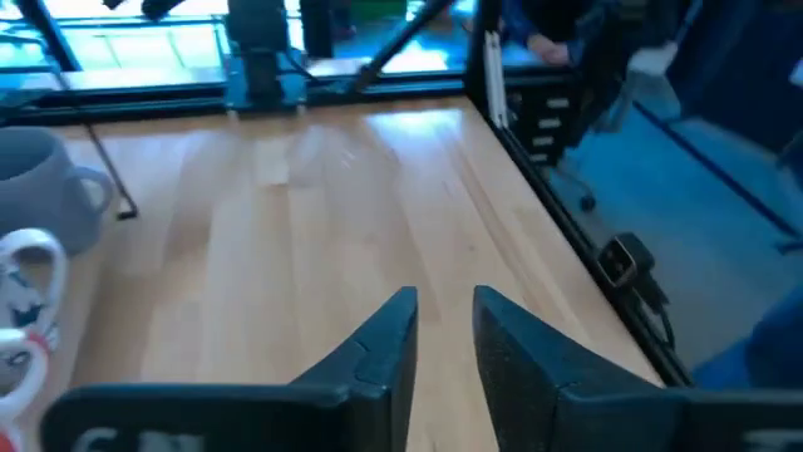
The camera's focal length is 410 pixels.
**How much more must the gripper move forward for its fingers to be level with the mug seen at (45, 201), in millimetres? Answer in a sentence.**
Projected onto the approach axis, the distance from the fingertips to the mug seen at (45, 201) comes to 229mm.

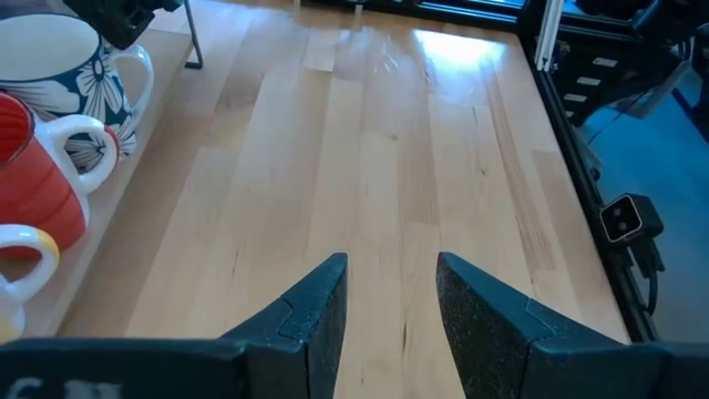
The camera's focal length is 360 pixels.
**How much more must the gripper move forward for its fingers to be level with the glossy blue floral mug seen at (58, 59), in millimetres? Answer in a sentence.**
Projected onto the approach axis, the distance from the fingertips to the glossy blue floral mug seen at (58, 59) comes to 178mm.

